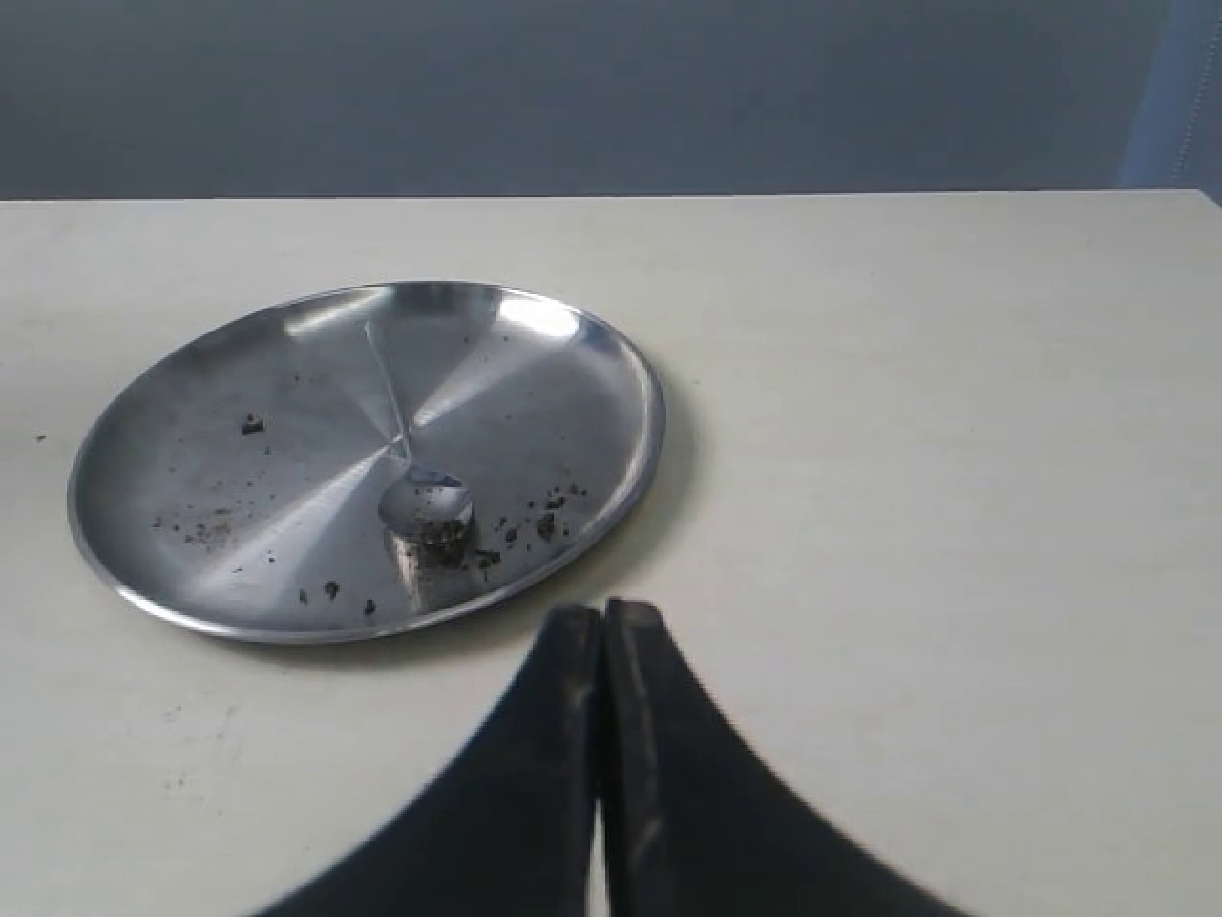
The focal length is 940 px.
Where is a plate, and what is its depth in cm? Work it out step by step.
Location: (226, 486)
Endpoints: (75, 534), (659, 388)
Size in pixels = √((659 - 75)² + (534 - 388)²) = 602 px
Real size ≈ 24.5 cm
Depth = focal length · real size / size in pixels = 940 · 24.5 / 602 = 38.3 cm
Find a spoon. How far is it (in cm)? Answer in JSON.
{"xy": [426, 507], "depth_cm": 38.2}
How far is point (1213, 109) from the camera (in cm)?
76.3
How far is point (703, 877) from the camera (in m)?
0.063
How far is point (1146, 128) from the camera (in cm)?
79.2
